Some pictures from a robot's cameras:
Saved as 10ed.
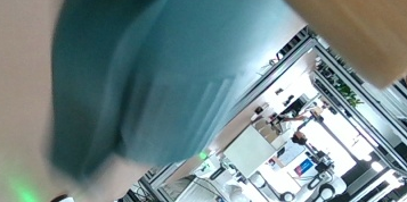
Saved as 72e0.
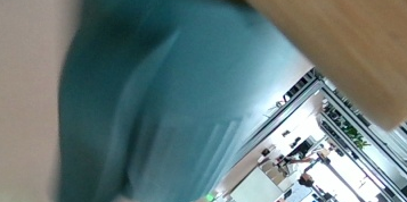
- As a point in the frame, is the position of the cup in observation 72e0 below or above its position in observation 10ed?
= below
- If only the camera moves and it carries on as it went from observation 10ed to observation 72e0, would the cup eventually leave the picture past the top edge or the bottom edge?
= the bottom edge
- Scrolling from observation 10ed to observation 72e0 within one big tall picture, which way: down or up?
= up
